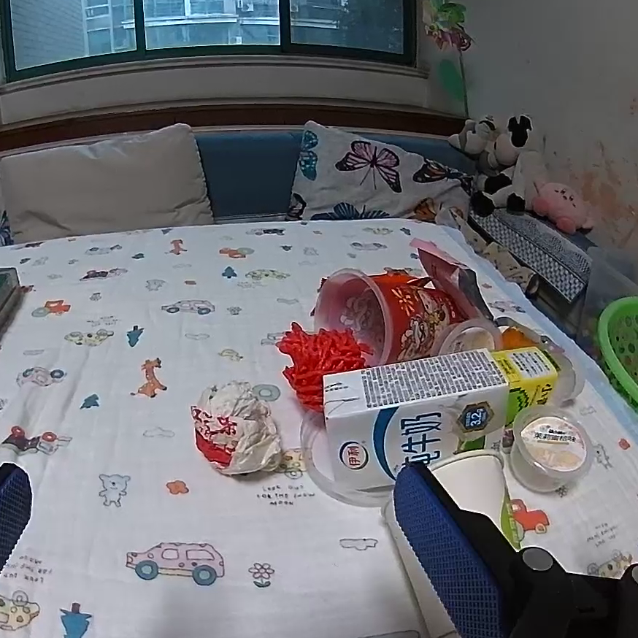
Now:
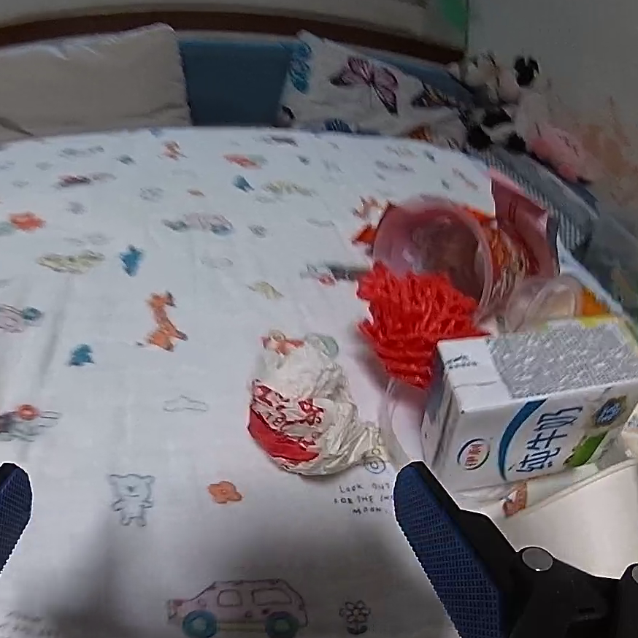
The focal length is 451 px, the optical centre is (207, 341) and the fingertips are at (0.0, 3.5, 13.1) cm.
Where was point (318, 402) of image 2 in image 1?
[233, 419]
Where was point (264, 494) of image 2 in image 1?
[205, 489]
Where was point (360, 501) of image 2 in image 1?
[276, 497]
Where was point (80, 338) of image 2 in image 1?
[91, 390]
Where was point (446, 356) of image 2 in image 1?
[326, 384]
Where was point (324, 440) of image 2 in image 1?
[238, 446]
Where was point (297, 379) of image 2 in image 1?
[222, 406]
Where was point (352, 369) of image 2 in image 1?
[287, 407]
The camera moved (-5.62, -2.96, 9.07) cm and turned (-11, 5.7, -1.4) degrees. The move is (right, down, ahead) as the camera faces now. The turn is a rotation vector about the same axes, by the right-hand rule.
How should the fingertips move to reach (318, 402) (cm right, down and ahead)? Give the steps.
Match in image 1: (233, 419)
Lens distortion: small
With the camera's turn undone = (233, 419) rotated by (11, -5.7, 1.4) degrees = (187, 332)
Disparity in x = 187 - 318 = -131 px
Pixels from centre = 187 - 207 = -20 px
Depth = (focal length * move right - pixels from centre * move ahead) / disparity = (451 * (-5.62) - (-20) * 9.07) / (-131) = (-2534.62 - (-181.4)) / (-131) = -2353.22 / (-131) = 18.0 cm
Right of the camera = (x - centre x) * depth / focal length = (318 - 207) * 18.0 / 451 = 4.4 cm
Down from the camera = (y - centre y) * depth / focal length = (402 - 341) * 18.0 / 451 = 2.4 cm
From the fingertips = (right, down, depth) - fingertips = (4.4, 2.4, 18.0) - (0.0, 3.5, 13.1) = (4.4, -1.1, 4.9) cm
If I closed now, would that point be between the fingertips? no
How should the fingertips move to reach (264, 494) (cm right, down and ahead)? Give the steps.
Match in image 1: (205, 489)
Lens distortion: small
With the camera's turn undone = (205, 489) rotated by (11, -5.7, 1.4) degrees = (158, 398)
Disparity in x = 158 - 264 = -106 px
Pixels from centre = 158 - 207 = -49 px
Depth = (focal length * move right - pixels from centre * move ahead) / disparity = (451 * (-5.62) - (-49) * 9.07) / (-106) = (-2534.62 - (-444.43)) / (-106) = -2090.19 / (-106) = 19.7 cm
Right of the camera: about 2.6 cm
Down from the camera: about 7.0 cm
From the fingertips = (right, down, depth) - fingertips = (2.6, 7.0, 19.7) - (0.0, 3.5, 13.1) = (2.6, 3.5, 6.6) cm
If I closed now, would that point be between the fingertips? no
